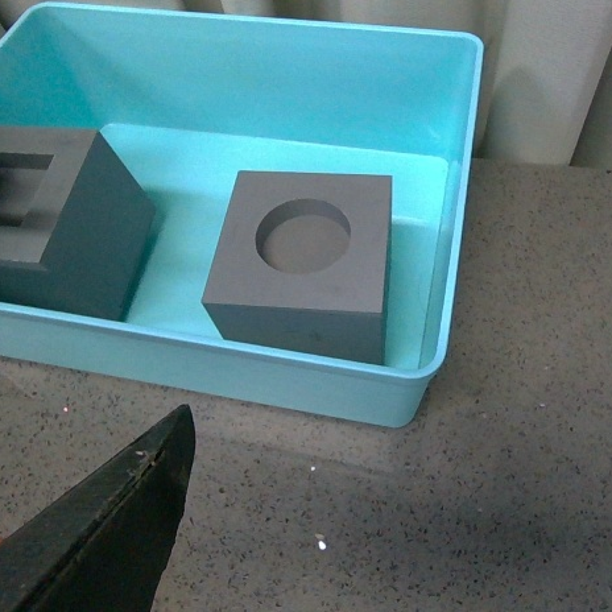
How far off is the box at (x=199, y=98) from whoever took this picture in cm? Just the number. 41.0
Which side would I find the box at (x=199, y=98) on relative to my fingers, left or right? left
